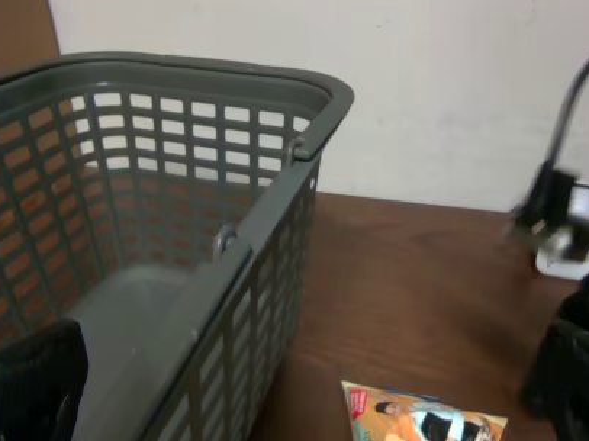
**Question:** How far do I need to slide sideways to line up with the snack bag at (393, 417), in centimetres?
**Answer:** About 6.7 centimetres to the right.

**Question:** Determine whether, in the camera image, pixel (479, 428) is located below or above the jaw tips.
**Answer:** Pixel (479, 428) appears below the jaw tips in the camera image.

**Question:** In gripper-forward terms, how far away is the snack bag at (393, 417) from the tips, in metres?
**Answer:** Around 0.178 metres forward.

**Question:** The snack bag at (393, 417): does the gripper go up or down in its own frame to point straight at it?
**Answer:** You'd move down.

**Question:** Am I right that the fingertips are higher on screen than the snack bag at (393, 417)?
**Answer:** Yes.

